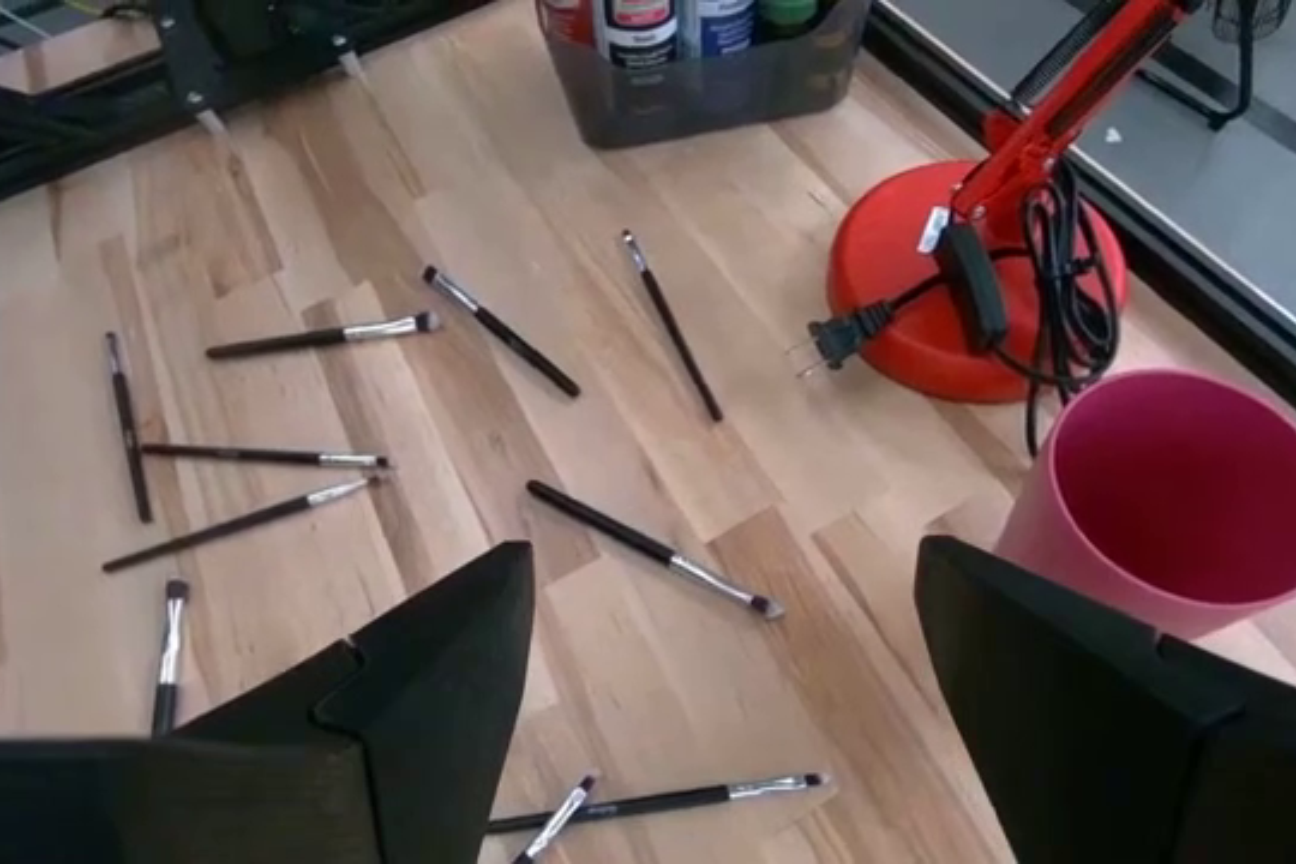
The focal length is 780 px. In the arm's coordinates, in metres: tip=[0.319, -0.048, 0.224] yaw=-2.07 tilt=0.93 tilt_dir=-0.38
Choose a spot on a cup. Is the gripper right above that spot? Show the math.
Cup: at (1174, 517)
Where the gripper would land: (785, 791)
Gap right in the image ≈ 0.141 m
Gap up in the image ≈ 0.077 m
Image right, in the arm's axes = (cos(yaw), sin(yaw)) = (cos(-2.07), sin(-2.07)) = (-0.479, -0.878)
Image up, in the arm's axes = (-sin(yaw), cos(yaw)) = (0.878, -0.479)
Move = gap right · image right + gap up · image up = 0.141 · (-0.479, -0.878) + 0.077 · (0.878, -0.479) = (0.000, -0.161) m
Goal = tip + move = (0.319, -0.048) + (0.000, -0.161) = (0.319, -0.209) m
Length of the move = √(0.000² + (-0.161)²) = 0.161 m
Lined up (within 0.02 m)? 0.161 ≥ 0.02, so no
